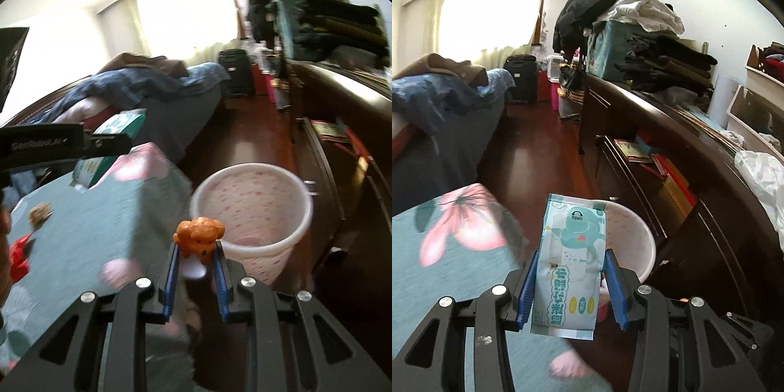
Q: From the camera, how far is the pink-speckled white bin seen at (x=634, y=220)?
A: about 0.416 m
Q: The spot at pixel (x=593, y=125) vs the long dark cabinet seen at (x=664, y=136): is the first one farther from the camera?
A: yes
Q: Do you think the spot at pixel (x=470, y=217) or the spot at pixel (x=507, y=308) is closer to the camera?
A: the spot at pixel (x=507, y=308)
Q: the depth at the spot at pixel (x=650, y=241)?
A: about 0.366 m
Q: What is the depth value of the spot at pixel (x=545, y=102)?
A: about 2.366 m
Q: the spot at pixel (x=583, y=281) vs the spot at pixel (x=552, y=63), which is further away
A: the spot at pixel (x=552, y=63)
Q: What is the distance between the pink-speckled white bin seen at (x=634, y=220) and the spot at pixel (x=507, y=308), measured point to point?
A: about 0.382 m
